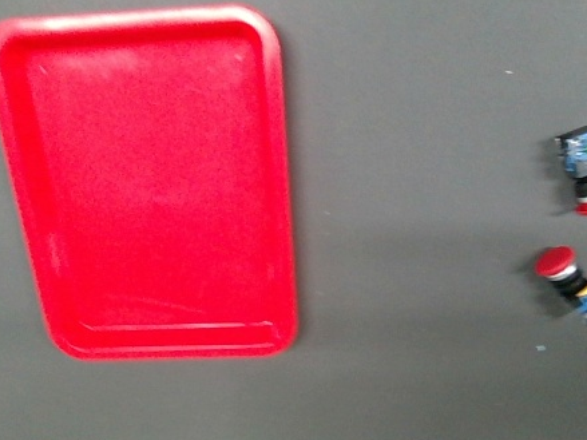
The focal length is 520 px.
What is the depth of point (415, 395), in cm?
58.7
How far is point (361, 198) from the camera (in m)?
0.513
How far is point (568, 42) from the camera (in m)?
0.456
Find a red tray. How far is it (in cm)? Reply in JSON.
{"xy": [141, 121], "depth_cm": 49.5}
